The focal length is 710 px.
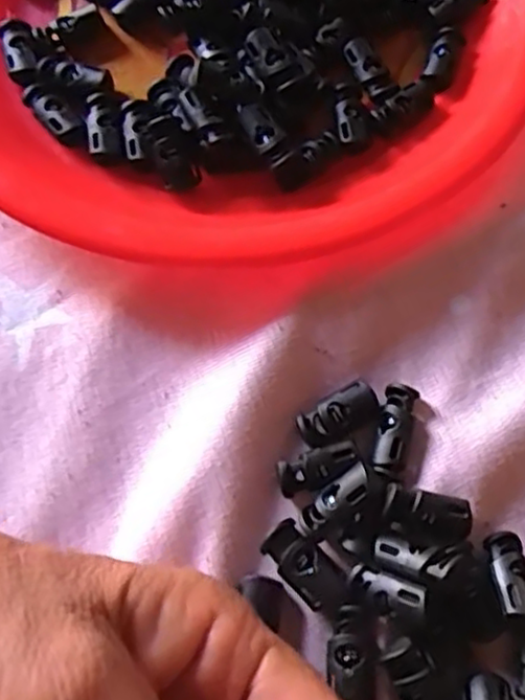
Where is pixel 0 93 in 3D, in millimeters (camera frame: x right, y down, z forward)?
(-99, -99, 278)

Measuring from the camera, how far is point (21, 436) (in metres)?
0.251

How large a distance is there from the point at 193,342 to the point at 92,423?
0.137 feet

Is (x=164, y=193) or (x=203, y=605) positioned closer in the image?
(x=203, y=605)

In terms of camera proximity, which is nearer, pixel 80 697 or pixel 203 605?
pixel 80 697

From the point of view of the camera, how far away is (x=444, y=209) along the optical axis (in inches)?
9.63

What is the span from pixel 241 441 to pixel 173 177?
4.04 inches

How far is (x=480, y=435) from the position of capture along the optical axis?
233 mm

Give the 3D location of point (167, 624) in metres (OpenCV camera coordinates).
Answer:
(-0.021, 0.065, 0.186)

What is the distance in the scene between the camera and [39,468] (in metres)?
0.247

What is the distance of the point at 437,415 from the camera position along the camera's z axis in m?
0.238

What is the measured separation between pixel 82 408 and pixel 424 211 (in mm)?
134

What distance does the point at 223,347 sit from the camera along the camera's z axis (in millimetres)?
253

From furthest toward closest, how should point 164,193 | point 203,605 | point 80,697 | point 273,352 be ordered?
1. point 164,193
2. point 273,352
3. point 203,605
4. point 80,697

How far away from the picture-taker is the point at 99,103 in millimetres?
273

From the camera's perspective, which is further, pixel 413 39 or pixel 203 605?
pixel 413 39

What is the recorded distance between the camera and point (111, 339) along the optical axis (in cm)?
25.6

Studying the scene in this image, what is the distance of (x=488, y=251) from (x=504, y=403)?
0.055m

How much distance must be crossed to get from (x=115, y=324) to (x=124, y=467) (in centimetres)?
4.9

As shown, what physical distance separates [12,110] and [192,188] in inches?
2.95

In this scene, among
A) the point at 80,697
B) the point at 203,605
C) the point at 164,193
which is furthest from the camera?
the point at 164,193

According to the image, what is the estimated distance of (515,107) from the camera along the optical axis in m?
0.245

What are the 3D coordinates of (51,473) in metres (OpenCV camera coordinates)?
(-0.066, 0.038, 0.247)
